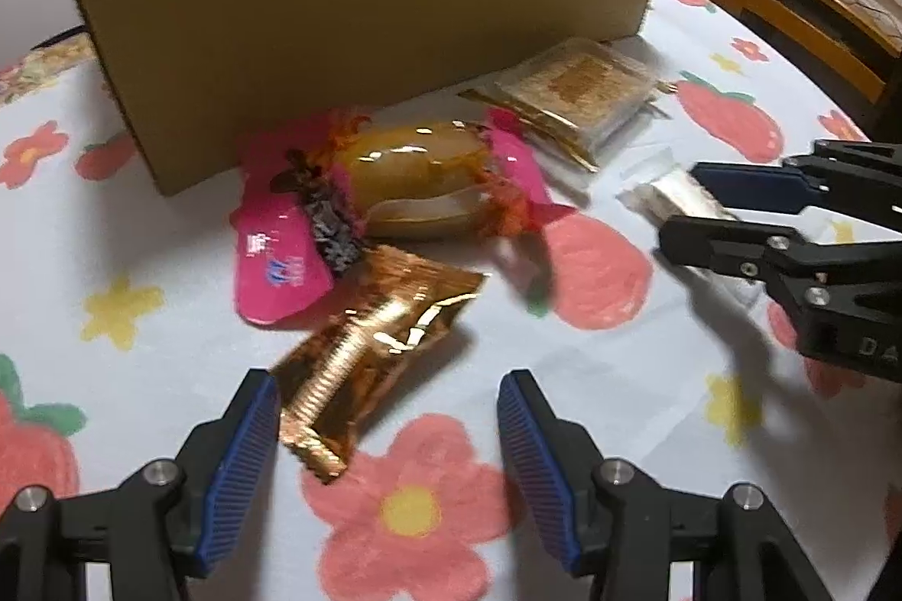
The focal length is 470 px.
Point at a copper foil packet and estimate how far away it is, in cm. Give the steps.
Pixel: (411, 298)
Edge pixels: (288, 447), (429, 260)
Span in pixels = sqrt((429 - 288)^2 + (447 - 260)^2) = 234 px
True span ≈ 6.4 cm
Depth = focal length * true span / span in pixels = 470 * 6.4 / 234 = 12.9 cm
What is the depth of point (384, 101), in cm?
19.9
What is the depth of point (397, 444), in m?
0.117
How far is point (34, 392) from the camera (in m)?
0.121
